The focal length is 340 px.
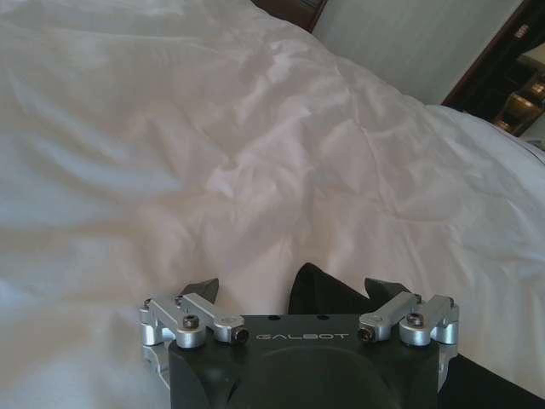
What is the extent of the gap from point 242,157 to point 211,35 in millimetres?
393

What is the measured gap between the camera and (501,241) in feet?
1.70

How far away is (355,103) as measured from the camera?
722 mm

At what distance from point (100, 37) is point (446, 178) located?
0.58m

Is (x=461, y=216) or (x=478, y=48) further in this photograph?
(x=478, y=48)

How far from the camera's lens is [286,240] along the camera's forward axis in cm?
26.4

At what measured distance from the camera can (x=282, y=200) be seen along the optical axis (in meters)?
0.29

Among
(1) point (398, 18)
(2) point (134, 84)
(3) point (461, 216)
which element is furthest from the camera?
(1) point (398, 18)

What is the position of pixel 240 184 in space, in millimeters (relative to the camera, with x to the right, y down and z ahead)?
(-29, -22, 296)

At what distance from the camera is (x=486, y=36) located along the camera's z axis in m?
3.08

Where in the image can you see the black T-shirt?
(322,290)

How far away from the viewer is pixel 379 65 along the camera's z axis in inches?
127.97

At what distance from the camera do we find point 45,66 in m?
0.26

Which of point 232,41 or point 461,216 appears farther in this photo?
point 232,41

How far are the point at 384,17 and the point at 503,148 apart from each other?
242.2 cm

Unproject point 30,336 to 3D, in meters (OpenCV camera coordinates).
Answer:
(-0.109, 0.057, 0.149)

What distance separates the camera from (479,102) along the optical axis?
322.9 centimetres

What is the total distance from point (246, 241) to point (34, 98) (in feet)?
0.56
